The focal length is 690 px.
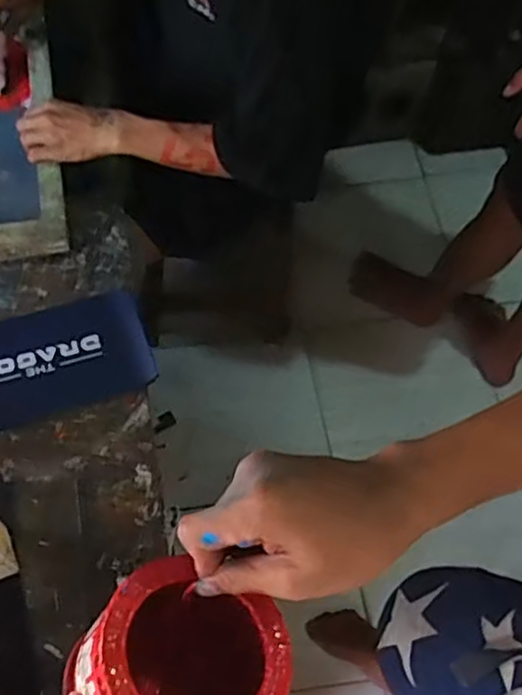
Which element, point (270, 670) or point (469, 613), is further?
point (469, 613)

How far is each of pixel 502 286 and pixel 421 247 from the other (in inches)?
8.75

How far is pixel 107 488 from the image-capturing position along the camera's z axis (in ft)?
2.672

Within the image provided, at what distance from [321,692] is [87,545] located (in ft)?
2.559

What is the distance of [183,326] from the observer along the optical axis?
1.634 meters

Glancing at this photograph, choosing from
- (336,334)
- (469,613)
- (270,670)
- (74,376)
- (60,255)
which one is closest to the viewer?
(270,670)

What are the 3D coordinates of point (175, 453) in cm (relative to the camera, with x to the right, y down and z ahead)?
(-18.6, 23.2, 146.5)

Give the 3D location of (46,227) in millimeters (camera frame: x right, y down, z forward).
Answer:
(-292, -157, 950)

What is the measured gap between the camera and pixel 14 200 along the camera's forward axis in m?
1.022

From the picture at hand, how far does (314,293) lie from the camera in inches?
68.18

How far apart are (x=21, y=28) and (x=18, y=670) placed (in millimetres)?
950

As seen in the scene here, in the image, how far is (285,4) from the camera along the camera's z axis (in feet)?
4.587

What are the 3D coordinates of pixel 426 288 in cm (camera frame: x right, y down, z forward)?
(37.0, -11.7, 171.1)

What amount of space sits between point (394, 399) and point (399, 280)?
0.993ft

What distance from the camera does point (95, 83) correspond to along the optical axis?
1212 millimetres

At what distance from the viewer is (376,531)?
32.6 cm

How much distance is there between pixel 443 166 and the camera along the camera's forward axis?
2013mm

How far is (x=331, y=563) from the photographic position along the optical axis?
0.324 m

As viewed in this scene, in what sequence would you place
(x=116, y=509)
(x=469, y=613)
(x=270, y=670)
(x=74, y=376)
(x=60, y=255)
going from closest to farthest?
(x=270, y=670) < (x=469, y=613) < (x=116, y=509) < (x=74, y=376) < (x=60, y=255)

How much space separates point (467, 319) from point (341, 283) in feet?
0.983

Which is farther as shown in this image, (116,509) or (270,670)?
(116,509)

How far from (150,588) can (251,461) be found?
101 mm

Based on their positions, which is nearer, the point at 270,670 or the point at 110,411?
the point at 270,670
